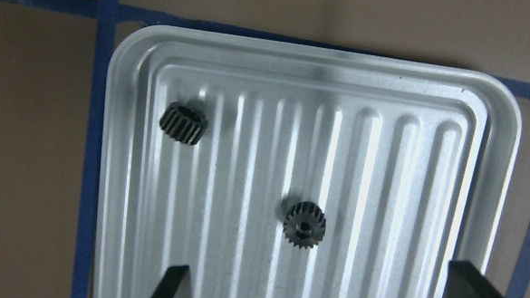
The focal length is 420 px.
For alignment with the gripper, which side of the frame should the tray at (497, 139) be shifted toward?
Left.
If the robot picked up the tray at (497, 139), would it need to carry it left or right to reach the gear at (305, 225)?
Left.
